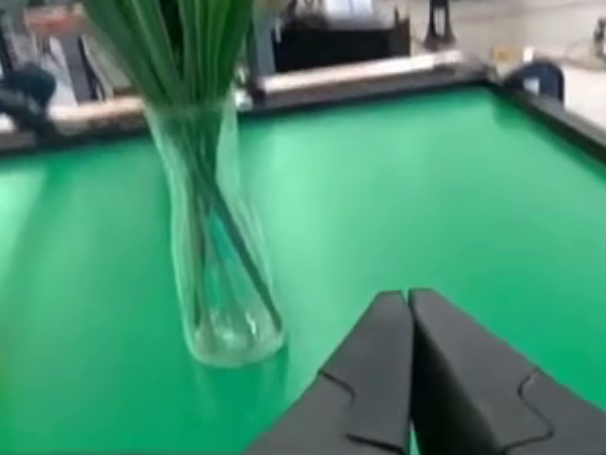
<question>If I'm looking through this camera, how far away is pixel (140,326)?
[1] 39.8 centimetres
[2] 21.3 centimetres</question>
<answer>1</answer>
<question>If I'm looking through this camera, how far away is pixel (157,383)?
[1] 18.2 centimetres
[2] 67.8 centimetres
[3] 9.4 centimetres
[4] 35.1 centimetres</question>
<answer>4</answer>
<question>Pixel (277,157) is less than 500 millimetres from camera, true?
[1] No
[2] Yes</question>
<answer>1</answer>
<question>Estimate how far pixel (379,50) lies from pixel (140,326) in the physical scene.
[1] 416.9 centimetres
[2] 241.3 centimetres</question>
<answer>2</answer>
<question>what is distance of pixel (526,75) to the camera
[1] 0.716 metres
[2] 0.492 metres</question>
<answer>1</answer>
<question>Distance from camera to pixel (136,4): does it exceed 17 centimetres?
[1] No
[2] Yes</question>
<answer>2</answer>
